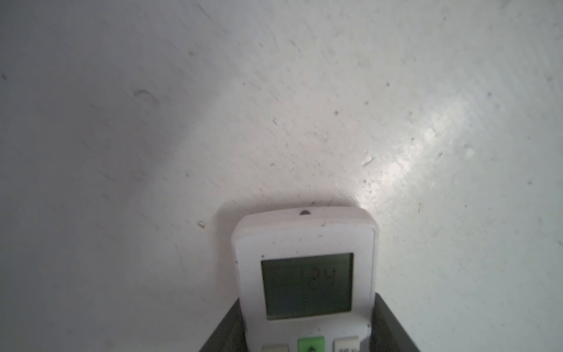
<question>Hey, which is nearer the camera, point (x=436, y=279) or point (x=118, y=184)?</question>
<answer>The closer one is point (x=118, y=184).</answer>
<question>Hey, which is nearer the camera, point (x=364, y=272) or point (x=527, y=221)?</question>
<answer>The closer one is point (x=364, y=272).</answer>
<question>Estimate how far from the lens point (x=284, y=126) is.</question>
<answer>I'd estimate 7.6 cm.</answer>
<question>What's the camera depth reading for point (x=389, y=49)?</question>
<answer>7.1 cm, roughly.</answer>
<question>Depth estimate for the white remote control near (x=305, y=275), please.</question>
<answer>7.1 cm from the camera.</answer>
